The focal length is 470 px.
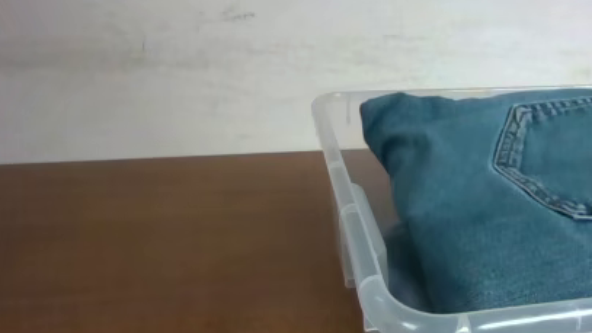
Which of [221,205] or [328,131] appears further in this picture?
[221,205]

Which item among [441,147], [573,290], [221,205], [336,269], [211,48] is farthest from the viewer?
[211,48]

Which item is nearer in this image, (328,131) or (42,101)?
(328,131)

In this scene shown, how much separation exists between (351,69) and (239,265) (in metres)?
0.304

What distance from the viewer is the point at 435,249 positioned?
0.263 meters

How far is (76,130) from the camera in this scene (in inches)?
24.56

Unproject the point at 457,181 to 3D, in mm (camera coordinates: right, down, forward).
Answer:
(104, 9, 292)

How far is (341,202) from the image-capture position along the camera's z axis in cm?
23.8

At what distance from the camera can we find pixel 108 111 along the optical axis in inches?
24.23

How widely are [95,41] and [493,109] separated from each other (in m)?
0.454

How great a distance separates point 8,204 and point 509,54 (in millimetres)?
615

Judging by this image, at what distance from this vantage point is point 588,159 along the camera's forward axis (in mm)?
292

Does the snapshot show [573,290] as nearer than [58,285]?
Yes

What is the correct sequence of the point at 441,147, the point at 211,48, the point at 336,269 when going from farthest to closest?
the point at 211,48, the point at 336,269, the point at 441,147

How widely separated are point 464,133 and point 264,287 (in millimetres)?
200

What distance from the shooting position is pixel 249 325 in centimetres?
34.9

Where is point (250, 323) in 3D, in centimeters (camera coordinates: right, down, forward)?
(-3.3, 11.6, 34.9)

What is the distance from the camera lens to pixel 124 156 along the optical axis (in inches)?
25.21

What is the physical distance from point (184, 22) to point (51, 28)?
142 millimetres

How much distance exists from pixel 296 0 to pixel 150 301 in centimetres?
37.1

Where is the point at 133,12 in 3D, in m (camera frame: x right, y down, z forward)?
(-0.178, -0.170, 0.571)

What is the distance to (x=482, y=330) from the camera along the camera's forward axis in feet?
0.507

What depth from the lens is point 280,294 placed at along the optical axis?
37.7cm
